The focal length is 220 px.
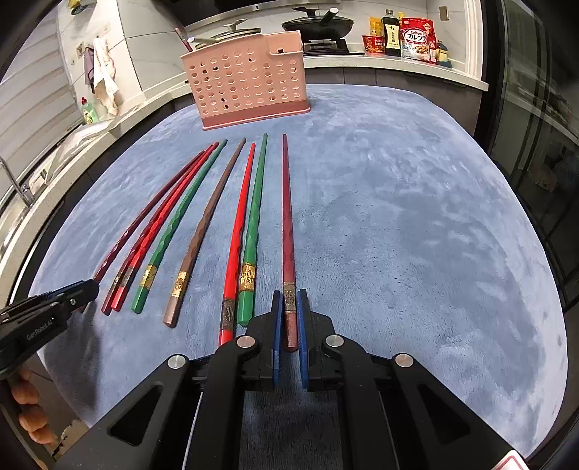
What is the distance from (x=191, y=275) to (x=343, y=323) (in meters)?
0.108

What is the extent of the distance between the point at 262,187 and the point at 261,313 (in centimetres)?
11.7

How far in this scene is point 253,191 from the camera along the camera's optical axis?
194mm

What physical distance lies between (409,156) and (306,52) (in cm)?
87.1

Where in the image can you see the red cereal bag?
[418,38]

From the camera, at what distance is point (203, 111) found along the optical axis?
12.09 inches

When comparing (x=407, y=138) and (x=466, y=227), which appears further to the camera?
(x=407, y=138)

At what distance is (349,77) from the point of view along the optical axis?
625 millimetres

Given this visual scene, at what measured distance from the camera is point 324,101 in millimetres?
352

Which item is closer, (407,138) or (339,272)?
(339,272)

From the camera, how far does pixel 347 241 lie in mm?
149

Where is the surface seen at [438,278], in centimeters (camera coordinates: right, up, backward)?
(9.5, -2.3, -12.2)

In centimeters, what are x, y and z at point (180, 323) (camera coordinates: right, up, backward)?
(-7.1, -5.2, -12.5)

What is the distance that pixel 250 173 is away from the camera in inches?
8.41

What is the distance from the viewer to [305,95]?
0.981ft

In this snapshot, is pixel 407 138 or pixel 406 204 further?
pixel 407 138

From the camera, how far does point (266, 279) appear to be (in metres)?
0.140

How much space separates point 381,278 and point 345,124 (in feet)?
0.757
